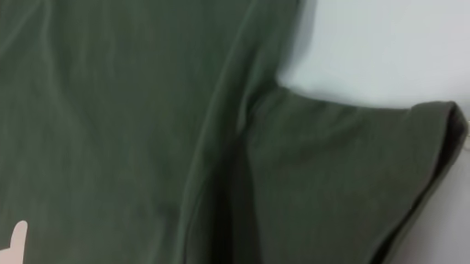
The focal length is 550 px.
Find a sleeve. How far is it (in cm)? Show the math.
Position in the image: (343, 177)
Endpoints: (231, 188), (423, 204)
Size in pixels = √((423 − 231)² + (204 − 188)²) = 193 px
Actual size ≈ 8.0 cm
Distance from the camera = focal length × actual size ÷ size in pixels = 550 × 8.0 ÷ 193 = 22.8 cm
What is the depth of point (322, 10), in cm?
26.0
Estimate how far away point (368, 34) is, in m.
0.243
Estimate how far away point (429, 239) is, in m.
0.199
